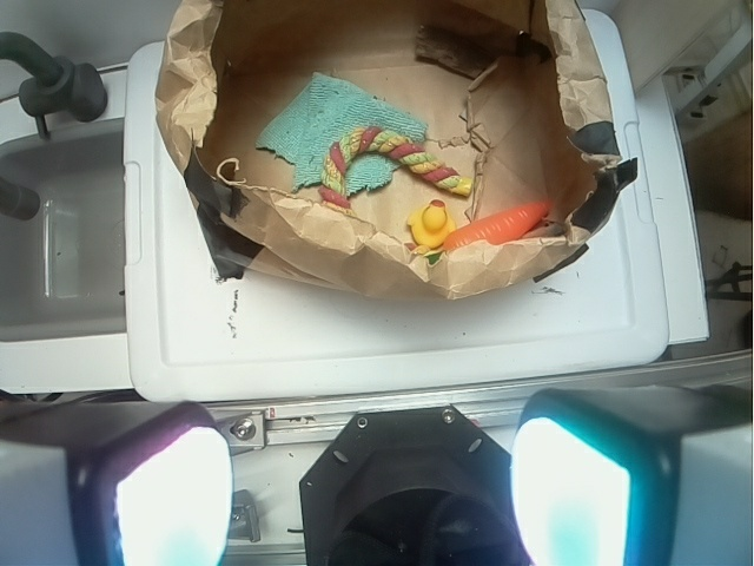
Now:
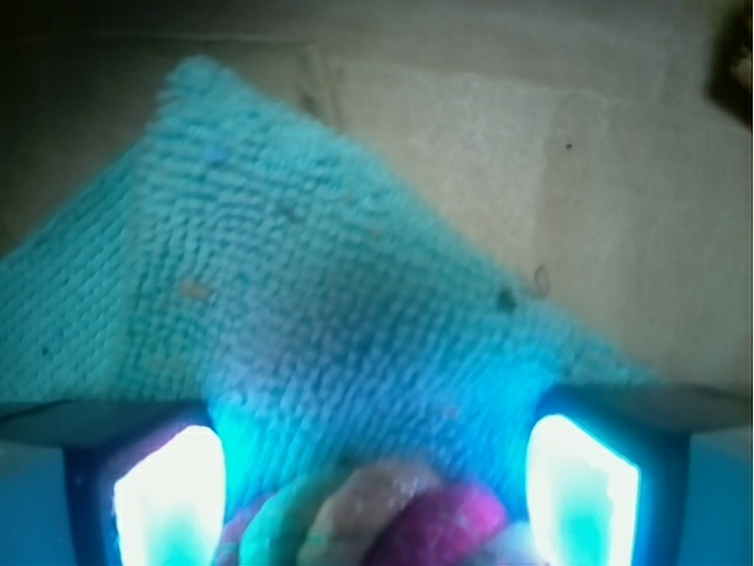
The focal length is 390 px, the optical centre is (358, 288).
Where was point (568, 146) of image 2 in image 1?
[387, 78]
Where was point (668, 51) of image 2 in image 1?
[404, 53]
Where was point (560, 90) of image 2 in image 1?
[382, 68]
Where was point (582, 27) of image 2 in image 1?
[384, 54]
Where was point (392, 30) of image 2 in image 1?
[347, 63]
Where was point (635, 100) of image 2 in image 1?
[398, 66]
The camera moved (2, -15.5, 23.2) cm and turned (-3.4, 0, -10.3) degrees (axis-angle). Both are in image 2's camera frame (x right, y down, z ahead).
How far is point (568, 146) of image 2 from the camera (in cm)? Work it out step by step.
Same point in image 1: (387, 78)
Lens distortion: too large to triangulate
Depth ≈ 6.3 cm
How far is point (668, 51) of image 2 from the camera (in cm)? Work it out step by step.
Same point in image 1: (404, 53)
Lens distortion: too large to triangulate
Depth ≈ 5.8 cm
